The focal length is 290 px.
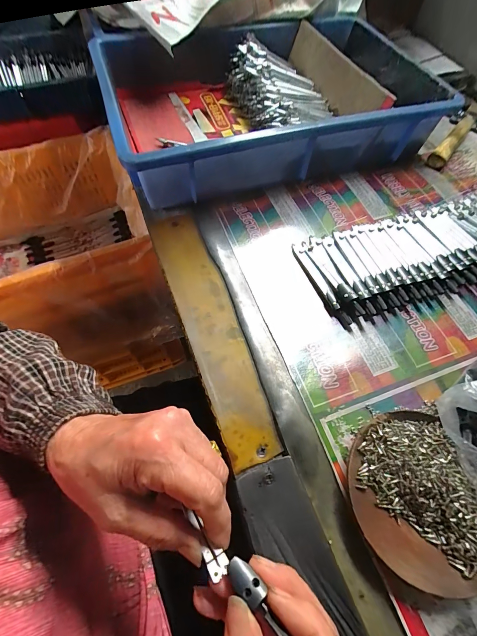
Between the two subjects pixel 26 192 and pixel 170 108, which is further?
pixel 26 192

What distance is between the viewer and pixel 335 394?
0.857ft

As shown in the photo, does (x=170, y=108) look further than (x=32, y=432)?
Yes

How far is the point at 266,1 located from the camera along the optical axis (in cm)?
40.6

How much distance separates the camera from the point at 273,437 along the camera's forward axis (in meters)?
0.242

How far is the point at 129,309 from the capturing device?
0.639 metres

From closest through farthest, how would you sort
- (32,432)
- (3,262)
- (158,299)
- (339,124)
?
(32,432)
(339,124)
(158,299)
(3,262)

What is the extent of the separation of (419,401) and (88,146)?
759 mm

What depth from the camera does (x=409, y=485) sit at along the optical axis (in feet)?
0.696

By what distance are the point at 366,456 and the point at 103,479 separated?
18.9cm

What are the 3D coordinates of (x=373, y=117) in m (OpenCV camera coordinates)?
(0.155, -0.230, 0.333)

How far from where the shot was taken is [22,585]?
178mm

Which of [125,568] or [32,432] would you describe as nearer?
[32,432]

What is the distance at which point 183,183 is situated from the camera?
33.7cm

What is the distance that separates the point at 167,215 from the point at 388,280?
0.266 metres

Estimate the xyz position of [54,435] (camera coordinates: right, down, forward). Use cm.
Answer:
(-11.6, 7.5, 18.2)

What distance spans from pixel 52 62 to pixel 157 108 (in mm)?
550

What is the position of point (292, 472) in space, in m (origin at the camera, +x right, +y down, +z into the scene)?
(0.042, 0.120, 0.221)

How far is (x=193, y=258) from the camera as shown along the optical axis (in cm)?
33.2

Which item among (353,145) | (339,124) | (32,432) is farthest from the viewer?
(353,145)

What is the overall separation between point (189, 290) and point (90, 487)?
19.7cm

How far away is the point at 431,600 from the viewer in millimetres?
196

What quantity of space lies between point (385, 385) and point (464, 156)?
0.398m
